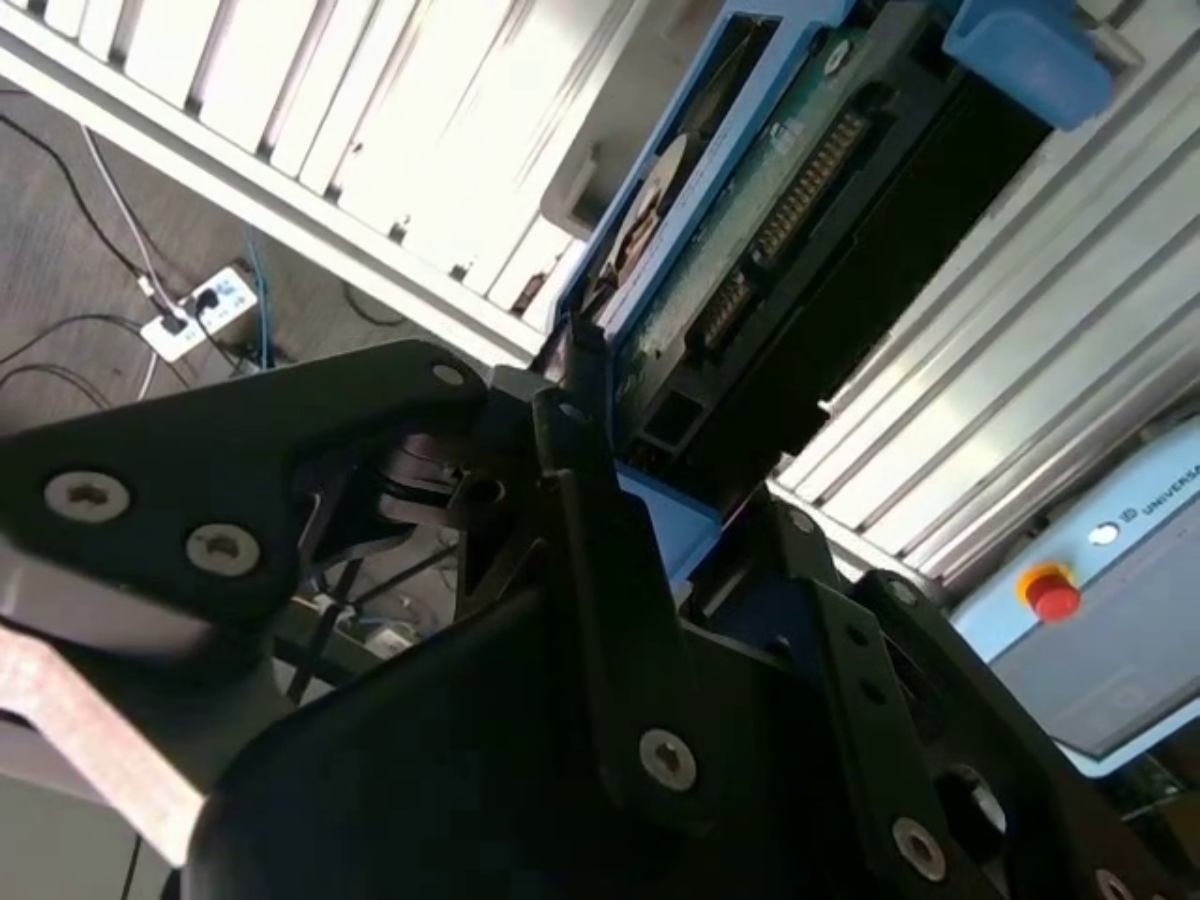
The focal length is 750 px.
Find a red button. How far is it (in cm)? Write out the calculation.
Location: (1052, 595)
Endpoints: (1034, 579), (1070, 615)
Size in pixels = sqrt((1070 - 1034)**2 + (615 - 579)**2) = 51 px
Actual size ~ 3.3 cm
Distance from the camera = focal length * actual size / size in pixels = 750 * 3.3 / 51 = 48.5 cm
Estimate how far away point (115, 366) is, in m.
1.402
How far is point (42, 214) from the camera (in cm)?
126.5
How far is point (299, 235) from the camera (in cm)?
42.0
